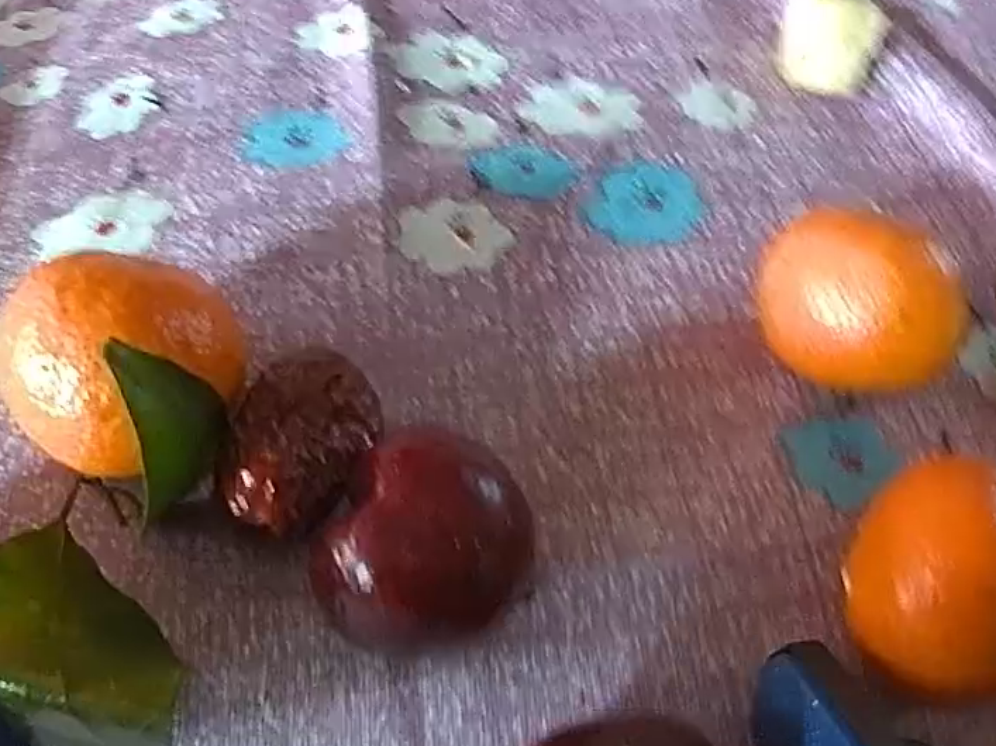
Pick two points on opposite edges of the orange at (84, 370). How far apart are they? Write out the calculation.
Physical size ~ 3.3 cm
Edges: (16, 424), (203, 279)
Apparent size = sqrt((203 - 16)**2 + (424 - 279)**2) = 237 px
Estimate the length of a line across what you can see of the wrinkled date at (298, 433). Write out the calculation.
Physical size ~ 2.7 cm
Edges: (238, 519), (349, 362)
Apparent size = sqrt((349 - 238)**2 + (519 - 362)**2) = 192 px
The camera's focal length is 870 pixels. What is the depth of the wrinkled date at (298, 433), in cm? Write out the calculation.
Distance = focal length * physical size / apparent size = 870 * 2.7 / 192 = 12.2 cm
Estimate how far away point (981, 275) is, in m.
0.15
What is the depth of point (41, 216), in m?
0.16
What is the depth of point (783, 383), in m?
0.14
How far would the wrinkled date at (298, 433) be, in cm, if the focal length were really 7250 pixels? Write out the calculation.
Distance = focal length * physical size / apparent size = 7250 * 2.7 / 192 = 102.0 cm
